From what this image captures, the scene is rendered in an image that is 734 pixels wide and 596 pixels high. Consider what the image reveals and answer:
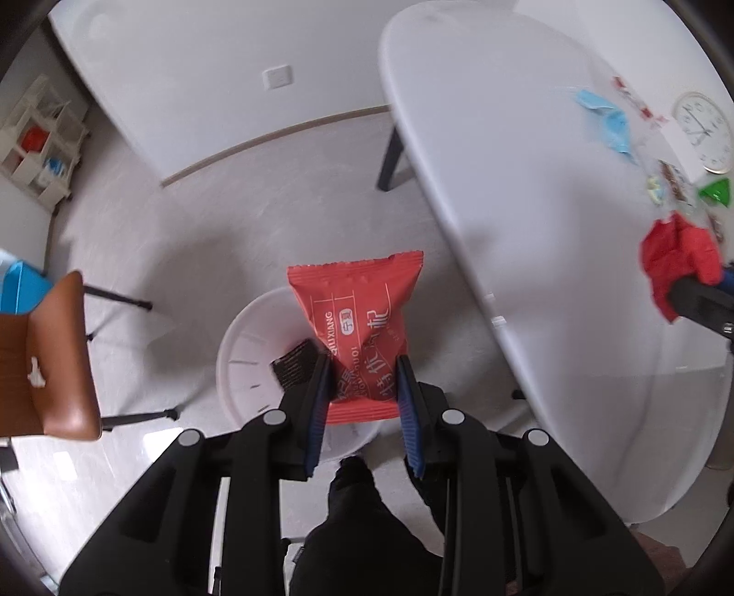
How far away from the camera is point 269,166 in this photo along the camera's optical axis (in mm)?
1051

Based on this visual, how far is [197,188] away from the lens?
101.0cm

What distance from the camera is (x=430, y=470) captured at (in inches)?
2.53

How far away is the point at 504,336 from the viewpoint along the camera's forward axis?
0.175 meters

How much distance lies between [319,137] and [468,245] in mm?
1173

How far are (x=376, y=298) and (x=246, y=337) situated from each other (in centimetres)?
34.9

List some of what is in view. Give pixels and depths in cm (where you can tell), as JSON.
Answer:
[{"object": "bin", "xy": [243, 362], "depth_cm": 41.6}, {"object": "brown chair", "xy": [51, 353]}, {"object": "blue wrapper", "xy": [606, 124]}, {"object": "dark wrapper", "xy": [296, 367], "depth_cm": 51.2}, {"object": "clock", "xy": [702, 133]}, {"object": "packet", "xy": [356, 339], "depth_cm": 11.2}]

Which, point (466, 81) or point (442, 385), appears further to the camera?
point (442, 385)

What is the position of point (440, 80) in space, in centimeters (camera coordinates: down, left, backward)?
(-23.7, -8.5, -23.1)

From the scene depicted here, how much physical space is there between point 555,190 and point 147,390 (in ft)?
4.159

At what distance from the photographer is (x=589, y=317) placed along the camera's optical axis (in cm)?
18.2

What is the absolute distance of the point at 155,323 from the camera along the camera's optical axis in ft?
2.865

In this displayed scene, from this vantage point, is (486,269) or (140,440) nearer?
(486,269)

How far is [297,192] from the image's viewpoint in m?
1.028

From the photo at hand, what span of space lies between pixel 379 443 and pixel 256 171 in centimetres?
113.9

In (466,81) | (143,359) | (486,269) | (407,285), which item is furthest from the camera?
(143,359)

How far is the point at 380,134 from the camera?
1127mm

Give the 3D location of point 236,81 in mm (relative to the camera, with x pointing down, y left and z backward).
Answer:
(-779, 453, -712)
